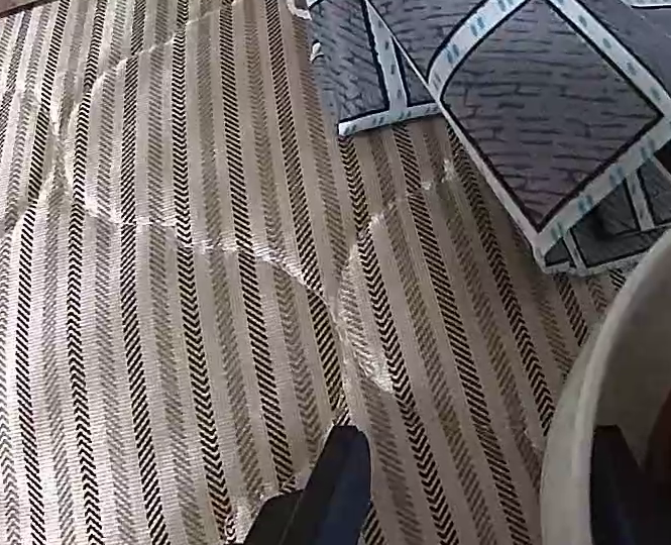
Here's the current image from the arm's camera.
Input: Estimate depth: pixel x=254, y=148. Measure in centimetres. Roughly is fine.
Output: 17cm.
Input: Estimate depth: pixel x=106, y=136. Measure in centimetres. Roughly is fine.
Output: 18cm.
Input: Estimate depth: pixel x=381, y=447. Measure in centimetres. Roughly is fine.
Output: 14cm.
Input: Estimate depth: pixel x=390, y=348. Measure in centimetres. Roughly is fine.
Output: 15cm.
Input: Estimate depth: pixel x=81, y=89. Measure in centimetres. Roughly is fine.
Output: 18cm.
